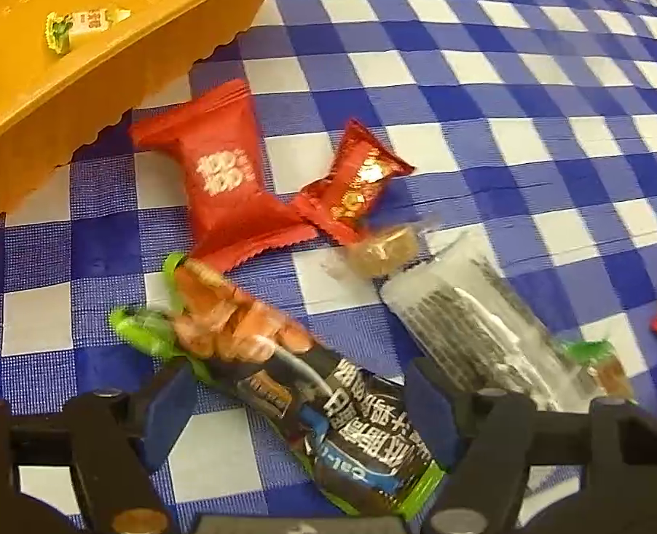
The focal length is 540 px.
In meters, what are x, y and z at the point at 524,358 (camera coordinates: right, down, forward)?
(0.066, 0.031, 0.172)

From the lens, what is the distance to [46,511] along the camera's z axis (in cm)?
5.8

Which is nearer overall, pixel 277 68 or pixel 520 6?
pixel 277 68

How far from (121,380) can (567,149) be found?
0.762ft

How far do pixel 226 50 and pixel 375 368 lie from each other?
0.561 ft

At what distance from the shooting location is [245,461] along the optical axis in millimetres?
163

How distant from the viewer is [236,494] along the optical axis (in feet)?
0.517

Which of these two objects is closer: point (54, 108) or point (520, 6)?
point (54, 108)

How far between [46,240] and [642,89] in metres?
0.353

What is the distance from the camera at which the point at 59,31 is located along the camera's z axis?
229 millimetres

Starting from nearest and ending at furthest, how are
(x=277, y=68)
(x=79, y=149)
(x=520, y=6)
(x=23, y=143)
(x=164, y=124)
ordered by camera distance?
1. (x=23, y=143)
2. (x=164, y=124)
3. (x=79, y=149)
4. (x=277, y=68)
5. (x=520, y=6)

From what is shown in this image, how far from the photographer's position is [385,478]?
0.498ft

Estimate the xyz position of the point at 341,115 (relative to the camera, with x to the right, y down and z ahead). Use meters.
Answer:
(0.006, -0.069, 0.240)

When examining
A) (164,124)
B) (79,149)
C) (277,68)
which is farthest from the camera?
(277,68)

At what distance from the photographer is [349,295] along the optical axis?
7.78 inches

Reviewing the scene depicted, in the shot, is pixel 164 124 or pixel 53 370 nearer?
pixel 53 370

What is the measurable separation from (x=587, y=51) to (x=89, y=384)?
0.344m

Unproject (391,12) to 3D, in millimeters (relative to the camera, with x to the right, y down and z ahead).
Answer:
(38, -147, 290)

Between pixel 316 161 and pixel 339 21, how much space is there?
106mm

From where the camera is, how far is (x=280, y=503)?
0.159 m

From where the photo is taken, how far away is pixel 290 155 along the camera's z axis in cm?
22.4

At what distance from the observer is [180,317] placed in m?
0.168

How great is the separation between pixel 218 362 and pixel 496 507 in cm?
10.8
